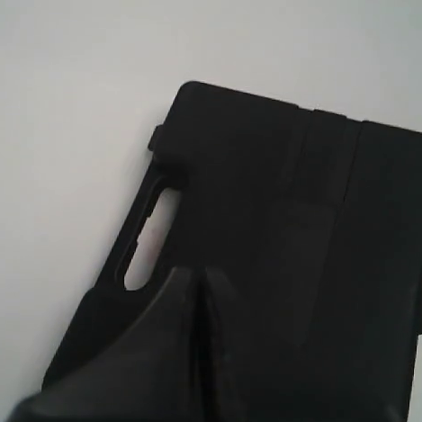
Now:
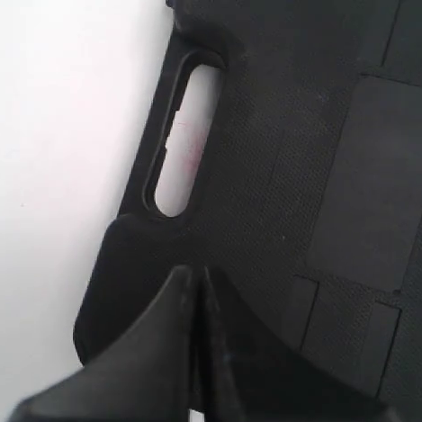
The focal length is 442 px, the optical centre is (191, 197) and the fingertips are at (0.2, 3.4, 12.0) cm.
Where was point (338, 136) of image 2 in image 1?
[261, 232]
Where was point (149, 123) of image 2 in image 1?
[126, 220]
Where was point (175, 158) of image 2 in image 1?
[142, 253]
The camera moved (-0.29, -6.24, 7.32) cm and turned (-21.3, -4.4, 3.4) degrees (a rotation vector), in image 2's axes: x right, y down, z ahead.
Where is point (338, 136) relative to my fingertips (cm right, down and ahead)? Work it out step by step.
Match in image 1: (261, 232)
Lens distortion: small
Corrected for the turn = (261, 232) rotated by (21.3, 4.4, -3.4) degrees = (297, 57)
Shift in y = 57 - 136 = -79 px
Pixels from centre = 57 - 197 = -140 px
Depth = (focal length * move down - pixels from centre * move ahead) / shift = (442 * (-6.24) - (-140) * 7.32) / (-79) = (-2758.08 - (-1024.8)) / (-79) = -1733.28 / (-79) = 21.9 cm
Right of the camera = (x - centre x) * depth / focal length = (338 - 191) * 21.9 / 442 = 7.3 cm
Down from the camera = (y - centre y) * depth / focal length = (136 - 197) * 21.9 / 442 = -3.0 cm
Offset = (right, down, depth) - fingertips = (7.3, -3.0, 21.9) - (0.2, 3.4, 12.0) = (7.1, -6.4, 9.9) cm
Between the fingers? no
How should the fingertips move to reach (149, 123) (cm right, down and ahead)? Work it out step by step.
Match in image 1: (126, 220)
Lens distortion: small
Corrected for the turn = (126, 220) rotated by (21.3, 4.4, -3.4) degrees = (155, 54)
Shift in y = 54 - 123 = -69 px
Pixels from centre = 54 - 197 = -143 px
Depth = (focal length * move down - pixels from centre * move ahead) / shift = (442 * (-6.24) - (-143) * 7.32) / (-69) = (-2758.08 - (-1046.76)) / (-69) = -1711.32 / (-69) = 24.8 cm
Right of the camera = (x - centre x) * depth / focal length = (149 - 191) * 24.8 / 442 = -2.4 cm
Down from the camera = (y - centre y) * depth / focal length = (123 - 197) * 24.8 / 442 = -4.2 cm
Offset = (right, down, depth) - fingertips = (-2.4, -4.2, 24.8) - (0.2, 3.4, 12.0) = (-2.6, -7.6, 12.8) cm
Between the fingers? no
